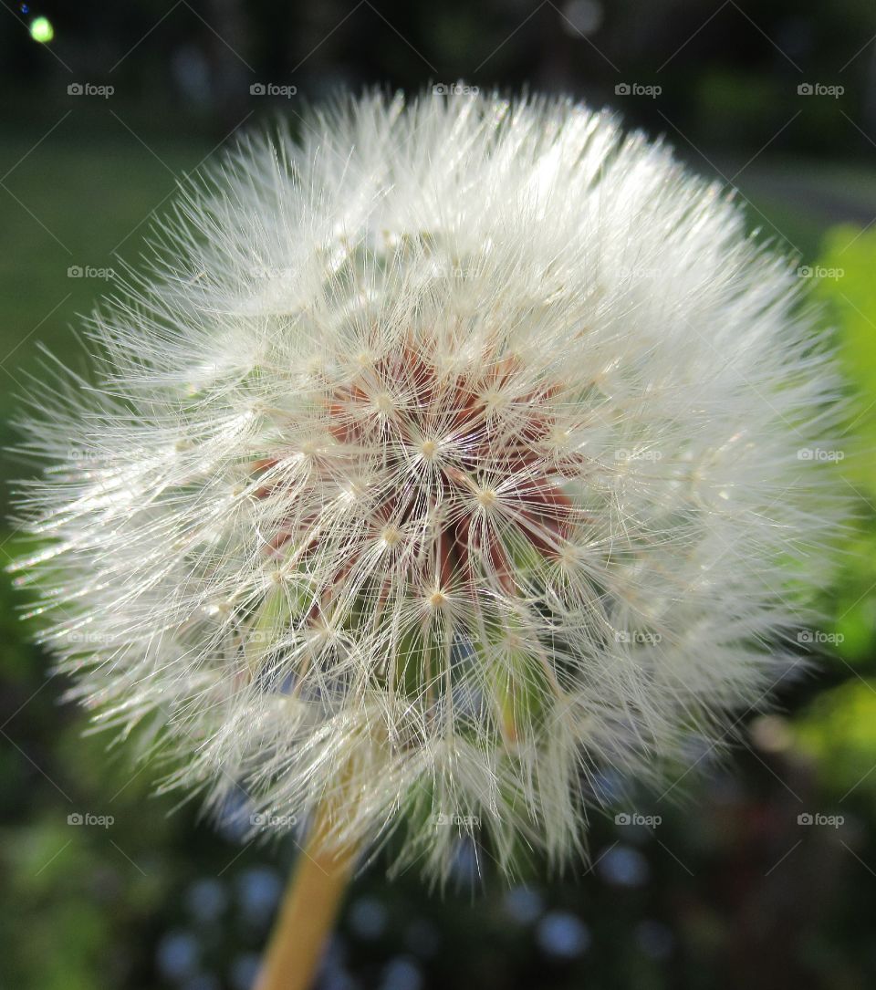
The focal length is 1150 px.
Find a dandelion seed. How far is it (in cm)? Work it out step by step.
Pixel: (435, 476)
Edge pixels: (61, 661), (797, 304)
Apparent span = √((797 − 61)² + (661 − 304)²) = 818 px
True span ≈ 4.3 cm
Depth = focal length × true span ÷ apparent span = 1150 × 4.3 ÷ 818 = 6.0 cm
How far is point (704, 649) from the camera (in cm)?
6.4
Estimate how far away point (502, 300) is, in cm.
5.8
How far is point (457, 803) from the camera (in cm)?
6.1
